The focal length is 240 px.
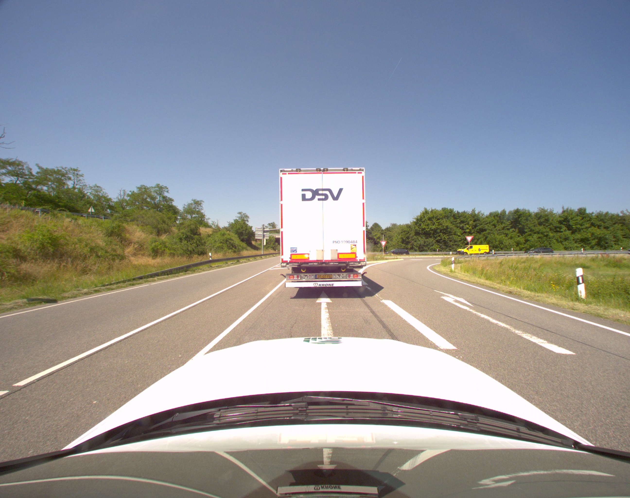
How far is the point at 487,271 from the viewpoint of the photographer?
47.1 ft

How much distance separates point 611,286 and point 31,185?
2038 inches

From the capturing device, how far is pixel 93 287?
920 centimetres

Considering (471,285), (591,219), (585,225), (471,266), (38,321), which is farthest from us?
(591,219)

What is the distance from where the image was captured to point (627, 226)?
51740 millimetres

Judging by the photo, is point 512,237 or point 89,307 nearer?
point 89,307

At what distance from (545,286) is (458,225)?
161 ft

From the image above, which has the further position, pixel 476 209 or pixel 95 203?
pixel 476 209

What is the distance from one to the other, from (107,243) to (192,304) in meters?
16.3

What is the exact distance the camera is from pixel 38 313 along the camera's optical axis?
19.6ft

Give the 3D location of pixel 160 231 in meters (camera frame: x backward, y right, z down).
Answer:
(-28.77, -19.44, -1.97)

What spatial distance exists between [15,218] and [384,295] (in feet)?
72.9

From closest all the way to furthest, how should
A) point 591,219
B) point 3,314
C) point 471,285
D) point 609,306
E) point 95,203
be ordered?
point 3,314
point 609,306
point 471,285
point 95,203
point 591,219

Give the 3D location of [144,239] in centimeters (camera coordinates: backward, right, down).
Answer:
(-2192, -1629, -76)

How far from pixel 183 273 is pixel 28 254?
23.5ft

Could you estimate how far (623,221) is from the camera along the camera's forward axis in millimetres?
52390

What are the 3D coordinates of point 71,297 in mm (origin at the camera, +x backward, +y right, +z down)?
(-7881, -8285, 1644)

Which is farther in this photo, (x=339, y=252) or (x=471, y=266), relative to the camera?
(x=471, y=266)

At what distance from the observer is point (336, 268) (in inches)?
357

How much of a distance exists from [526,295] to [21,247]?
2286 cm

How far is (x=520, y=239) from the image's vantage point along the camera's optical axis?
48.5m

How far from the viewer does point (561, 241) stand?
49869mm

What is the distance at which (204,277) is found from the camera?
1357 centimetres
